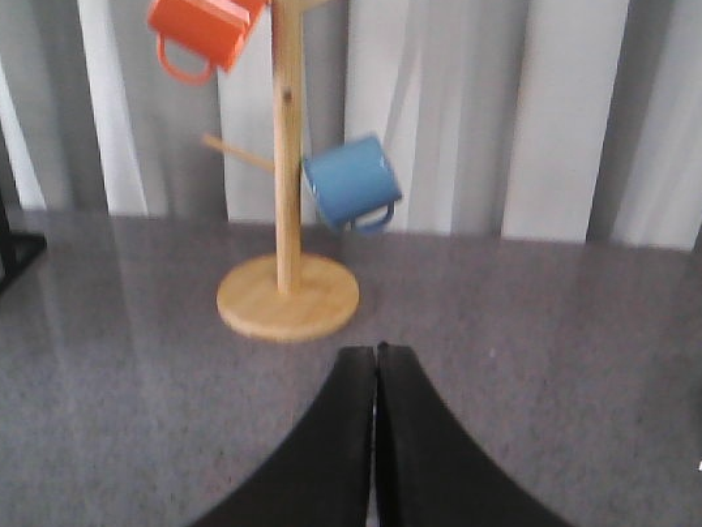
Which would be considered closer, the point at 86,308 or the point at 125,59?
the point at 86,308

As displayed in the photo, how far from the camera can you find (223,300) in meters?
0.591

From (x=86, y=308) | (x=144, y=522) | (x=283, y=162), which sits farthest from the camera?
(x=86, y=308)

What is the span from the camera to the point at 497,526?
63 millimetres

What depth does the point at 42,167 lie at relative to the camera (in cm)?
73.4

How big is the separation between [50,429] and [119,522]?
0.098 metres

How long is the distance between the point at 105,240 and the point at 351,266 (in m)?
0.259

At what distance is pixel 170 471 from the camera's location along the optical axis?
1.464ft

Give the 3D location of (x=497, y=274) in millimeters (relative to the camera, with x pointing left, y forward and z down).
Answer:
(-153, 667, 12)

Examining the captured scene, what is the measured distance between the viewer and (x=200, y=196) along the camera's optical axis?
759mm

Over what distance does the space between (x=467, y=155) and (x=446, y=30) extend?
0.459 ft

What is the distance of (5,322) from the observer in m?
0.557

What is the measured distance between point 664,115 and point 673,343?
9.29 inches

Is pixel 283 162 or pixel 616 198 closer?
pixel 283 162

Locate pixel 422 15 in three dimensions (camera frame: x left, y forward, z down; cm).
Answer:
(-6.6, 59.3, -23.2)

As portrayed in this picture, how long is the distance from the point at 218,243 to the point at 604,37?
43.6cm

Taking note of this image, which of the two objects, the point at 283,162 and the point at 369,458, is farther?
the point at 283,162

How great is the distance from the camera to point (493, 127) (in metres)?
0.684

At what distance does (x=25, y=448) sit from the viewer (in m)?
0.455

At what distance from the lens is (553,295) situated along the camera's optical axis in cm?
63.8

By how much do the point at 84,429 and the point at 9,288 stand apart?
7.99 inches

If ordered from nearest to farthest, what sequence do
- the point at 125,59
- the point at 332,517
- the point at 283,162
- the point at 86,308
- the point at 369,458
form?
the point at 332,517 < the point at 369,458 < the point at 283,162 < the point at 86,308 < the point at 125,59

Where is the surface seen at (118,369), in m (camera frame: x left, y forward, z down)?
(0.184, 0.522, 0.084)
